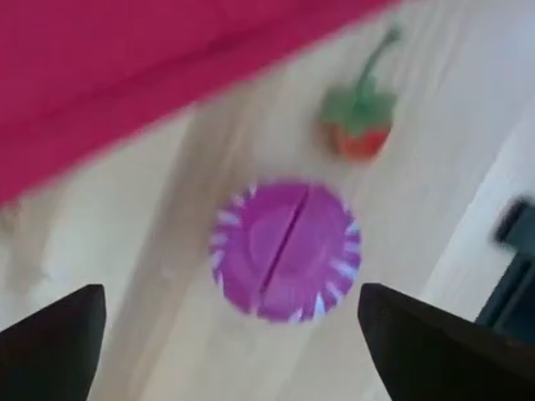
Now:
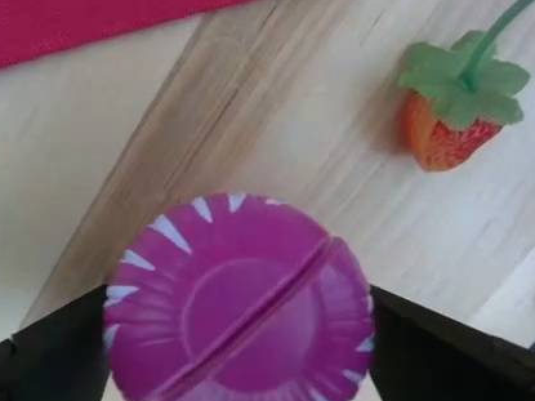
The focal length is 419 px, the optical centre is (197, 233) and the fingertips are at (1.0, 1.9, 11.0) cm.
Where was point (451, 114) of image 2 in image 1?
[349, 129]
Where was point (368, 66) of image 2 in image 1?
[303, 108]
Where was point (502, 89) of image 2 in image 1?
[379, 109]
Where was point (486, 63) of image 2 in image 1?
[369, 96]
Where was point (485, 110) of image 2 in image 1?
[369, 123]
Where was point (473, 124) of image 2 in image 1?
[366, 132]
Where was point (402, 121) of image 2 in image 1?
[335, 136]
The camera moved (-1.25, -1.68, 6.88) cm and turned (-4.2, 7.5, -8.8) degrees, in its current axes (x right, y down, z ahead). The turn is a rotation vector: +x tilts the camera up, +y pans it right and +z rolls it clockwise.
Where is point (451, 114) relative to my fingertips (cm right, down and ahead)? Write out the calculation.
Same point in image 1: (349, 129)
Lens distortion: small
With the camera's turn undone = (349, 129) rotated by (4.2, -7.5, 8.8) degrees = (308, 121)
Parallax in x = 308 - 451 = -143 px
Pixels from centre = 308 - 197 = 111 px
Depth = (focal length × move right - pixels from centre × move ahead) / parallax = (419 × (-1.25) - 111 × 6.88) / (-143) = (-523.75 - 763.68) / (-143) = -1287.43 / (-143) = 9.0 cm
Right of the camera = (x - centre x) × depth / focal length = (451 - 197) × 9.0 / 419 = 5.5 cm
Down from the camera = (y - centre y) × depth / focal length = (114 - 233) × 9.0 / 419 = -2.6 cm
Offset = (right, down, depth) - fingertips = (5.5, -2.6, 9.0) - (1.0, 1.9, 11.0) = (4.5, -4.5, -2.0) cm
Is that point where the fingertips would close? no
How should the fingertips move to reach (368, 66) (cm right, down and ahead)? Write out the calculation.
Same point in image 1: (303, 108)
Lens distortion: small
With the camera's turn undone = (303, 108) rotated by (4.2, -7.5, 8.8) degrees = (268, 91)
Parallax in x = 268 - 368 = -100 px
Pixels from centre = 268 - 197 = 71 px
Depth = (focal length × move right - pixels from centre × move ahead) / parallax = (419 × (-1.25) - 71 × 6.88) / (-100) = (-523.75 - 488.48) / (-100) = -1012.23 / (-100) = 10.1 cm
Right of the camera = (x - centre x) × depth / focal length = (368 - 197) × 10.1 / 419 = 4.1 cm
Down from the camera = (y - centre y) × depth / focal length = (66 - 233) × 10.1 / 419 = -4.0 cm
Offset = (right, down, depth) - fingertips = (4.1, -4.0, 10.1) - (1.0, 1.9, 11.0) = (3.1, -5.9, -0.9) cm
Is that point where the fingertips would close? no
